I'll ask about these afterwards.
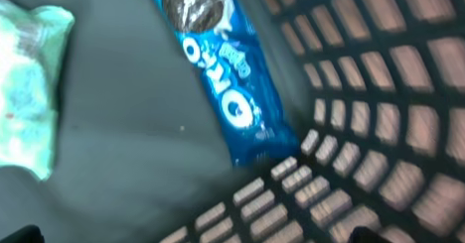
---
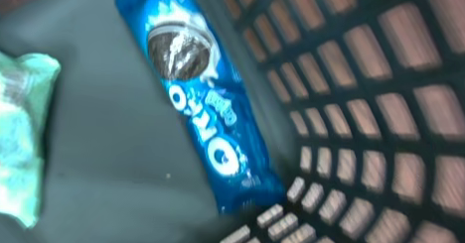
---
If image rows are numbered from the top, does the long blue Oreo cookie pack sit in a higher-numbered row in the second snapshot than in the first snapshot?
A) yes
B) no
A)
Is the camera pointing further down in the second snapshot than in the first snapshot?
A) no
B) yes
A)
